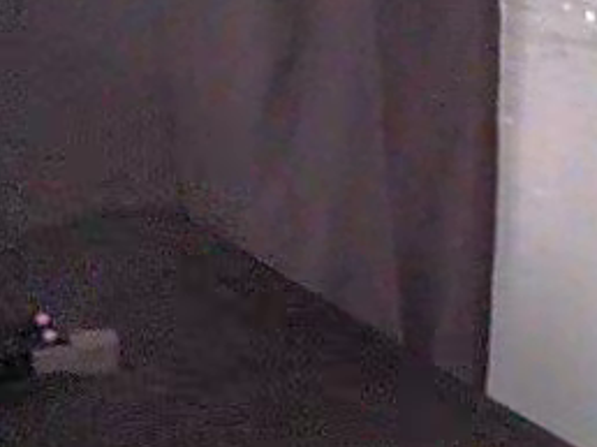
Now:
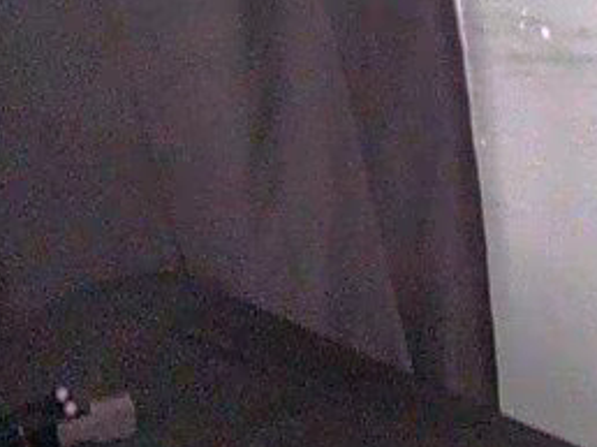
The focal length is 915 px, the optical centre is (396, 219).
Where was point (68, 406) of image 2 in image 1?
[46, 333]
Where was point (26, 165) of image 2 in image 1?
[33, 78]
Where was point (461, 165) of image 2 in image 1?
[482, 141]
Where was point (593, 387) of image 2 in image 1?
[585, 388]
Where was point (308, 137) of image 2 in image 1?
[329, 91]
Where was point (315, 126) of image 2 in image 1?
[338, 80]
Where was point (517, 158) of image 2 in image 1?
[540, 142]
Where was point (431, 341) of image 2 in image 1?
[425, 318]
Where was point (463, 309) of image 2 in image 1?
[463, 289]
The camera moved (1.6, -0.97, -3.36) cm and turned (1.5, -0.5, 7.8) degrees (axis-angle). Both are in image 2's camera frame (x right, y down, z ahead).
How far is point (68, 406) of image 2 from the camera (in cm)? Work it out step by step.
Same point in image 1: (46, 333)
Lens distortion: small
With the camera's turn undone = (46, 333) rotated by (-1.5, 0.5, -7.8) degrees = (74, 403)
Disparity in x = 74 - 68 = 6 px, too small to triangulate
Depth ~ 41.6 cm
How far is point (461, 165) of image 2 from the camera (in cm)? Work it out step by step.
Same point in image 1: (482, 141)
Lens distortion: small
With the camera's turn undone = (482, 141) rotated by (-1.5, 0.5, -7.8) degrees = (480, 153)
Disparity in x = 480 - 461 = 19 px
Pixels from centre = 480 - 396 = 84 px
Depth = (focal length * move right - pixels from centre * move ahead) / disparity = (915 * 1.6 - 84 * (-3.36)) / 19 = (1464 - (-282.24)) / 19 = 1746.24 / 19 = 91.9 cm
